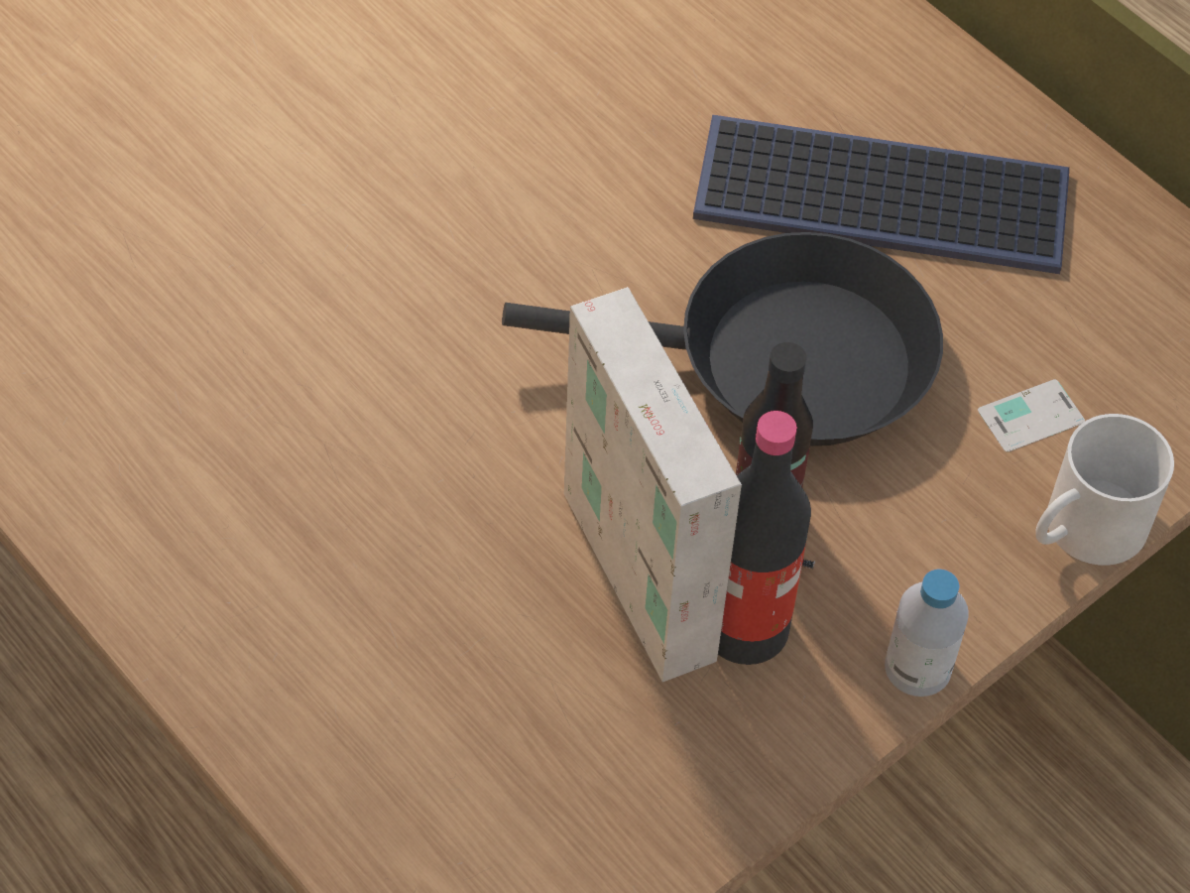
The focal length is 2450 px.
Depth check: is the bottle at (766,548) in front of the card at (1030,415) from the camera's point of view? (Y/N)
Answer:
Y
Find the distance between the box at (648,483) and the camera. (in feet) Roughly is fine. Just the number.
Answer:
6
Looking at this photo, what's the depth of the spot at (75,821) (feet)? Roughly is fine. Just the number.
Answer:
10
Estimate depth: the mug at (1115,471). (in feet) Roughly is fine. Just the number.
Answer:
7
